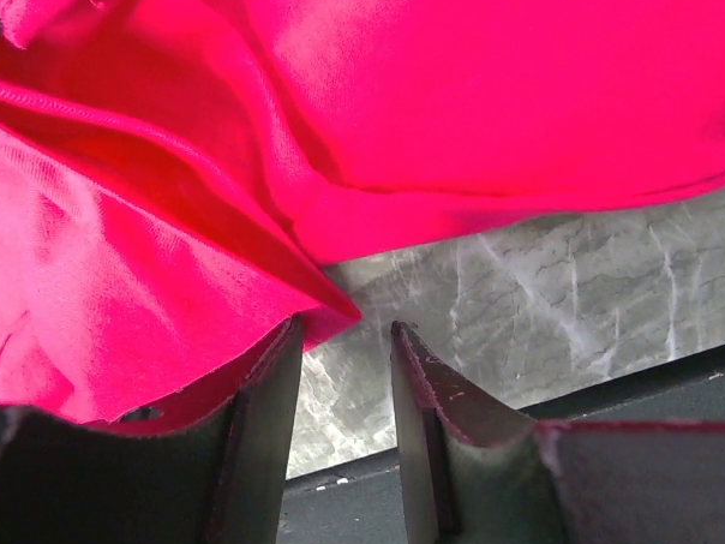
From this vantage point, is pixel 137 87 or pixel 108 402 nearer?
pixel 137 87

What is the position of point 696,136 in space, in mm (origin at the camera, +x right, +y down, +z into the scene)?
(78, -32, 108)

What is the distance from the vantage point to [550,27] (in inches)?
4.21

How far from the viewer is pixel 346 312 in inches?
5.81

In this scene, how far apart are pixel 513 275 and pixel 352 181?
53 mm

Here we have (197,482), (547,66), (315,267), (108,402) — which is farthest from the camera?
(108,402)

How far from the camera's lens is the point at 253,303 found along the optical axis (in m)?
0.142

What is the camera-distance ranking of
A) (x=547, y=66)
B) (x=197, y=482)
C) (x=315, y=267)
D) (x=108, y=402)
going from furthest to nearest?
1. (x=108, y=402)
2. (x=315, y=267)
3. (x=547, y=66)
4. (x=197, y=482)

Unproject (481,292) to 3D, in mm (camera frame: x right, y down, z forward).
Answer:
(36, 6, 140)

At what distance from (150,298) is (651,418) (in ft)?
0.511

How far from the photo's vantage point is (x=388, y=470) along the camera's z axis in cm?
17.5

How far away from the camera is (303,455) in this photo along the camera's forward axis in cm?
18.5

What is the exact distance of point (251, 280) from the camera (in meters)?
0.135

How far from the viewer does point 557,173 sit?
11.9 centimetres

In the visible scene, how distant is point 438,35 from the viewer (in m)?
0.113

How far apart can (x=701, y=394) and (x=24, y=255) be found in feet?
0.667

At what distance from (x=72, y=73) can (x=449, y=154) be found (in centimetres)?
8.9

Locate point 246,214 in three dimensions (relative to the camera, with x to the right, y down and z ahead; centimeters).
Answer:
(-3.2, -1.6, 12.9)

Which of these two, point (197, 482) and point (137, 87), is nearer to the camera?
point (197, 482)

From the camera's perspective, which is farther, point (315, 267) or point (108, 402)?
point (108, 402)

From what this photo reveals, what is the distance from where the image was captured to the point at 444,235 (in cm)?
12.7

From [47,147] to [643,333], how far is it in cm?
15.9

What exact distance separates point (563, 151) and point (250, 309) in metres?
0.098
